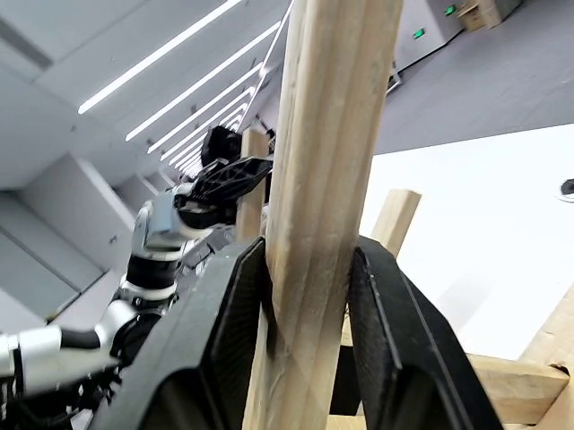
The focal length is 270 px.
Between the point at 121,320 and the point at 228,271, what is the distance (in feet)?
1.23

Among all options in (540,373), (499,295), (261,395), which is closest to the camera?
(261,395)

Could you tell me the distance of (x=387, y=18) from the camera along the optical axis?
6.7 cm

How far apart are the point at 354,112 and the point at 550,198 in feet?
1.06

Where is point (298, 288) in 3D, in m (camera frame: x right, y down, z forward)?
(0.001, 0.017, 0.079)

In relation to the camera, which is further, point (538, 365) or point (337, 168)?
point (538, 365)

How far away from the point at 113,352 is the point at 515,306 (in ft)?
1.47

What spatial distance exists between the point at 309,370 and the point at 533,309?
0.22m

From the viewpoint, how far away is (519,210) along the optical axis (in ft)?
0.97

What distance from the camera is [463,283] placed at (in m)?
0.28

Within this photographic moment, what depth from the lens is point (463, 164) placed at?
1.402ft

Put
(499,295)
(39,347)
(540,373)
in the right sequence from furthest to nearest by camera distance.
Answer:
(39,347) > (499,295) > (540,373)

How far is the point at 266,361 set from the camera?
0.09 metres

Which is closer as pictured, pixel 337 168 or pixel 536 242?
pixel 337 168

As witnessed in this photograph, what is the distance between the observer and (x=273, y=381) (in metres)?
0.09

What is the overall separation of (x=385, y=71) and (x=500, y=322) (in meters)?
0.24

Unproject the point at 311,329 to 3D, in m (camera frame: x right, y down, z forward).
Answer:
(0.005, 0.031, 0.083)

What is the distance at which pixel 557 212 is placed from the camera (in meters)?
0.26

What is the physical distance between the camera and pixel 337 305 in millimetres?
82

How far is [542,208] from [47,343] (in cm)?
57.8

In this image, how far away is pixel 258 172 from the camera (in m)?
0.25

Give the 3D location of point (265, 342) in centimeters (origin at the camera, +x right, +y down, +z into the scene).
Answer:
(-0.9, 3.5, 8.5)

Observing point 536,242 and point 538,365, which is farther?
point 536,242
